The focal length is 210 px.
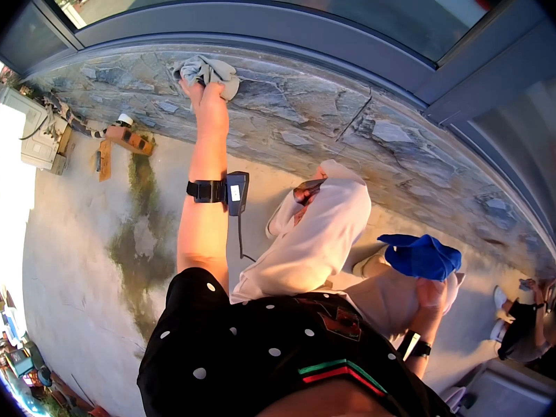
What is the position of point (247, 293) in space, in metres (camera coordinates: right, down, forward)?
(-0.066, 0.183, 0.434)

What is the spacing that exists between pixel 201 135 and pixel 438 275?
0.507m

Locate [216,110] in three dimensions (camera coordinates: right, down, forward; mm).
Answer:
(-92, -147, 288)

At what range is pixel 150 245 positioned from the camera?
83.4cm

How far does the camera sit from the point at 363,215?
16.74 inches

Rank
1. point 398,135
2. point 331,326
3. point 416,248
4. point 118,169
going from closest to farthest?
point 331,326, point 398,135, point 416,248, point 118,169

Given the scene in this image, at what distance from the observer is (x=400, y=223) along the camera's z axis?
2.854ft

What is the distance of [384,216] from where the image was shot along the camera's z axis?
0.871 metres

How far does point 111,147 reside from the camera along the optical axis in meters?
0.836

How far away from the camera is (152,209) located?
0.848 m

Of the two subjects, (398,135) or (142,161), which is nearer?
(398,135)

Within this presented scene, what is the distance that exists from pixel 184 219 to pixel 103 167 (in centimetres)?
95.4

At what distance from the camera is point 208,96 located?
0.278 metres

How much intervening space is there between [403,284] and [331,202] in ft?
1.067

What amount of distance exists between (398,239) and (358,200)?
0.461 ft

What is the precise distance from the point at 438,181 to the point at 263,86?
1.494 feet

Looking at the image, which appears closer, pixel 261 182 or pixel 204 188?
pixel 204 188

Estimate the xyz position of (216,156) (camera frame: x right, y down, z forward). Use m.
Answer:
(-0.098, -0.082, 0.323)

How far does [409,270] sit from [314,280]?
0.213m

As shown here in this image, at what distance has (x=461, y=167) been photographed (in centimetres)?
31.4

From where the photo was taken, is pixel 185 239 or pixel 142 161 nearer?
pixel 185 239

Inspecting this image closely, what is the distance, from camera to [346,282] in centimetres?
83.3

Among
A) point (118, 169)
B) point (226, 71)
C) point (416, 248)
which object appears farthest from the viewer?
point (118, 169)
